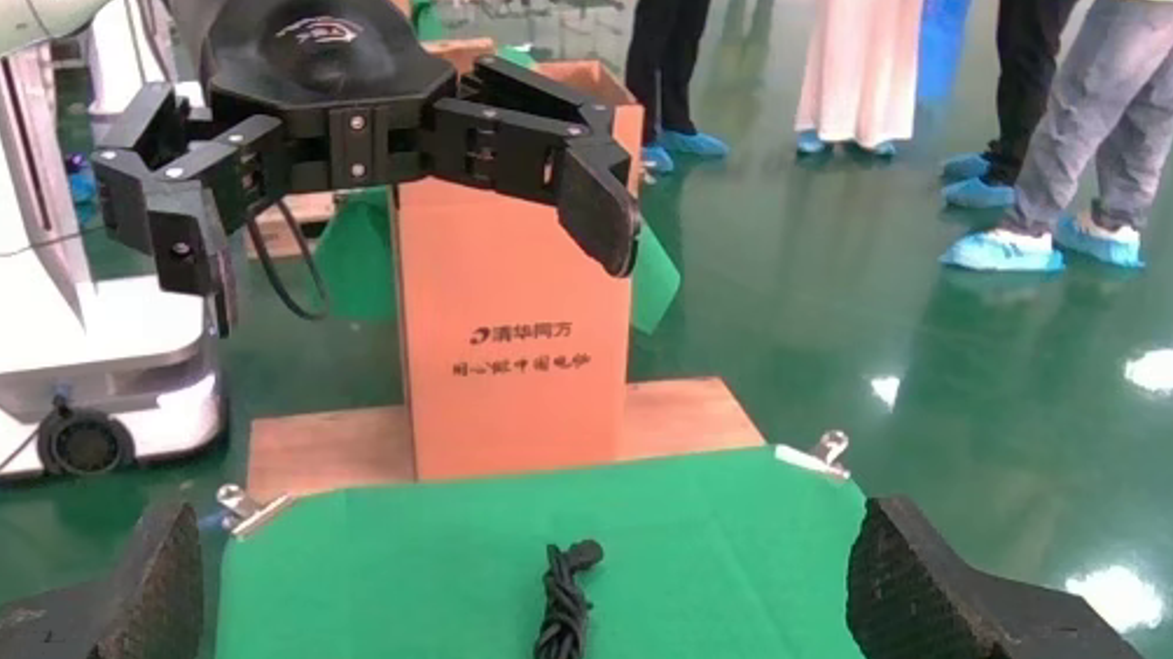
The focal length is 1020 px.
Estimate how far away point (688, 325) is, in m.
2.464
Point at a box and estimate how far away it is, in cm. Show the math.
Position in the image: (512, 307)
Endpoints: (403, 331), (629, 317)
Size in the image = √((629 − 403)² + (331 − 317)²) = 226 px
Real size ≈ 36.2 cm
Distance = focal length × real size / size in the image = 1020 × 36.2 / 226 = 163.4 cm
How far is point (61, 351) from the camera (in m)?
1.892
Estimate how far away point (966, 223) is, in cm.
294.2
